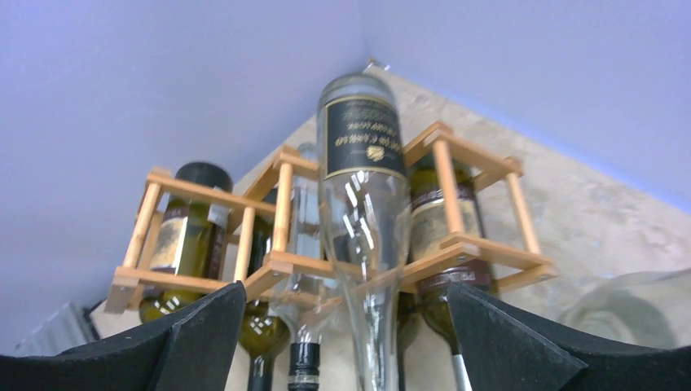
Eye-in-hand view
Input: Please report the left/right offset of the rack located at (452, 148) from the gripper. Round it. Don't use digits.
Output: Right four inches.
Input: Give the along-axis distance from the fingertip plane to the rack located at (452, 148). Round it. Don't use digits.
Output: Eight inches.
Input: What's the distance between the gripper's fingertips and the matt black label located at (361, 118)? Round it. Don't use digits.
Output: Eight inches.
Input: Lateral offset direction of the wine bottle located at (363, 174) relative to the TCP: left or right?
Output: Right.
